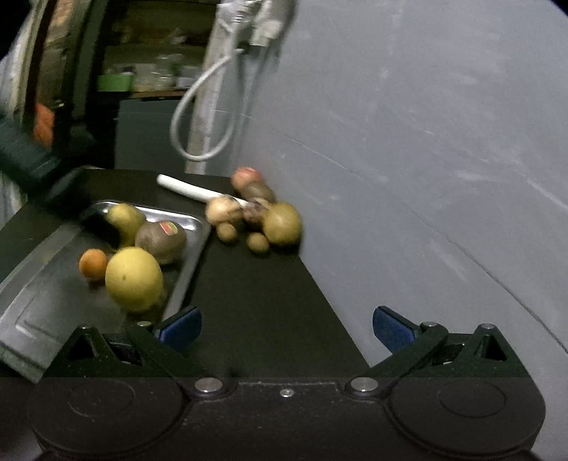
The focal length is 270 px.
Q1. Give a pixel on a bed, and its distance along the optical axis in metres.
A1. This image doesn't seem to have a bed in it.

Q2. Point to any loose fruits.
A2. <282, 223>

